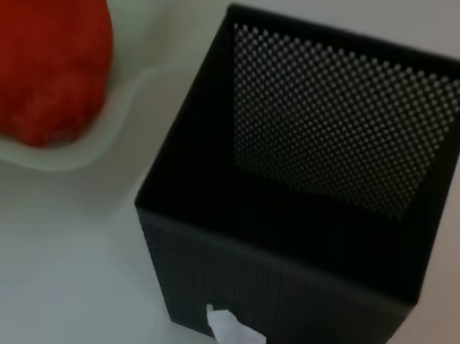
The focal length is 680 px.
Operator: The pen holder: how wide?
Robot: 7 centimetres.
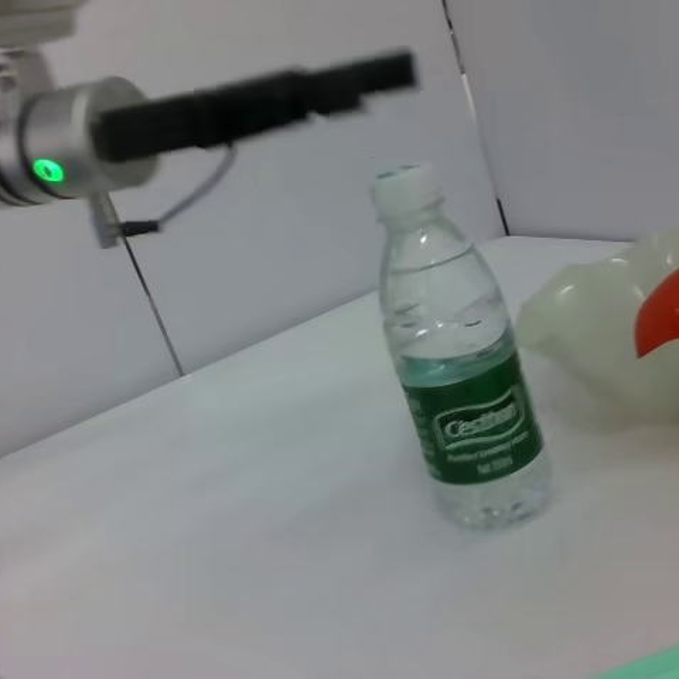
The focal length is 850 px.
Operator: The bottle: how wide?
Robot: 6 centimetres.
